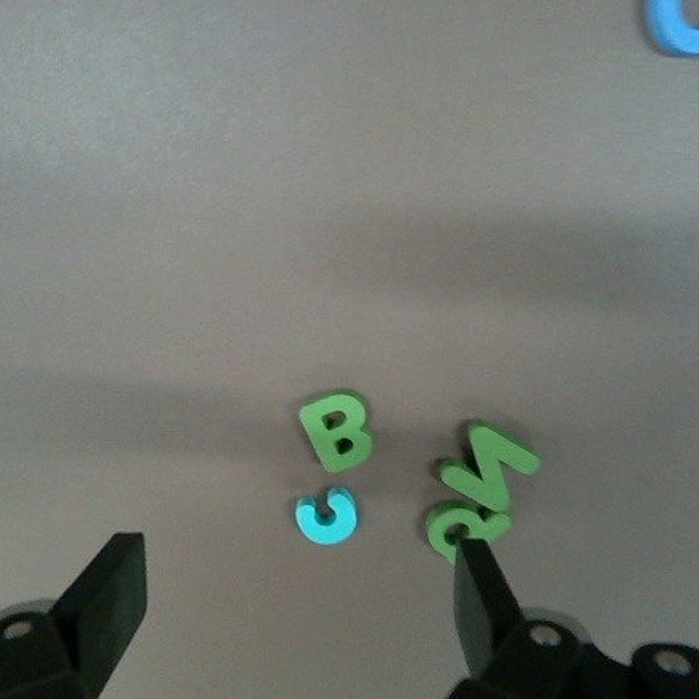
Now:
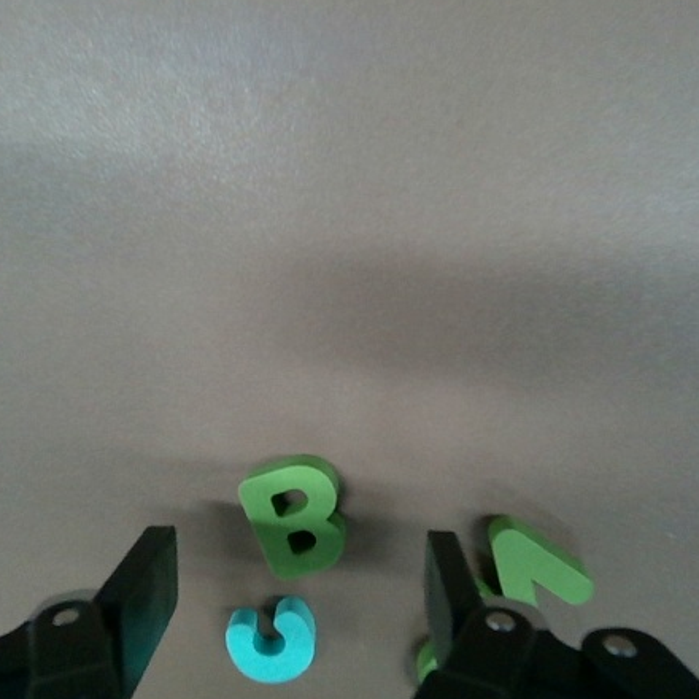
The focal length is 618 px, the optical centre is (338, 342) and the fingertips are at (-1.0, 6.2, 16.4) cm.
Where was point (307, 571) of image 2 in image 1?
[348, 464]
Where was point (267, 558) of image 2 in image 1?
[320, 458]
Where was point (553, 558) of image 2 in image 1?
[512, 444]
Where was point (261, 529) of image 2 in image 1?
[315, 439]
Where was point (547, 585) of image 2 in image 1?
[508, 462]
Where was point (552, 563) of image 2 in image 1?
[511, 447]
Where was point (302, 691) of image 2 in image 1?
[350, 549]
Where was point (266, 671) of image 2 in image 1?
[324, 536]
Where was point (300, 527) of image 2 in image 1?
[342, 436]
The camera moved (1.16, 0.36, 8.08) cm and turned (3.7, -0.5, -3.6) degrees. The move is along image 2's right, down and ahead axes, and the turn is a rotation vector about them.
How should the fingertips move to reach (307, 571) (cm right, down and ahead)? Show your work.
In image 1: (348, 464)
Lens distortion: small
Corrected for the turn = (348, 464) rotated by (-3.7, 0.5, 3.6) degrees = (345, 507)
Parallax in y = 507 - 571 = -64 px
Pixels from centre = 507 - 342 = 165 px
Depth = (focal length · move down - pixels from centre · move ahead) / parallax = (618 · 0.36 - 165 · 8.08) / (-64) = (222.48 - 1333.2) / (-64) = -1110.72 / (-64) = 17.4 cm
Right of the camera = (x - centre x) · depth / focal length = (307 - 338) · 17.4 / 618 = -0.9 cm
Down from the camera = (y - centre y) · depth / focal length = (571 - 342) · 17.4 / 618 = 6.4 cm
Offset = (right, down, depth) - fingertips = (-0.9, 6.4, 17.4) - (-1.0, 6.2, 16.4) = (0.1, 0.2, 1.0) cm
Would the fingertips close on that exact spot? maybe
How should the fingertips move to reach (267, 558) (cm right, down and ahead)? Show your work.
In image 1: (320, 458)
Lens distortion: small
Corrected for the turn = (320, 458) rotated by (-3.7, 0.5, 3.6) degrees = (317, 499)
Parallax in y = 499 - 558 = -59 px
Pixels from centre = 499 - 342 = 157 px
Depth = (focal length · move down - pixels from centre · move ahead) / parallax = (618 · 0.36 - 157 · 8.08) / (-59) = (222.48 - 1268.56) / (-59) = -1046.08 / (-59) = 17.7 cm
Right of the camera = (x - centre x) · depth / focal length = (267 - 338) · 17.7 / 618 = -2.0 cm
Down from the camera = (y - centre y) · depth / focal length = (558 - 342) · 17.7 / 618 = 6.2 cm
Offset = (right, down, depth) - fingertips = (-2.0, 6.2, 17.7) - (-1.0, 6.2, 16.4) = (-1.0, 0.0, 1.3) cm
Would the fingertips close on that exact spot? maybe
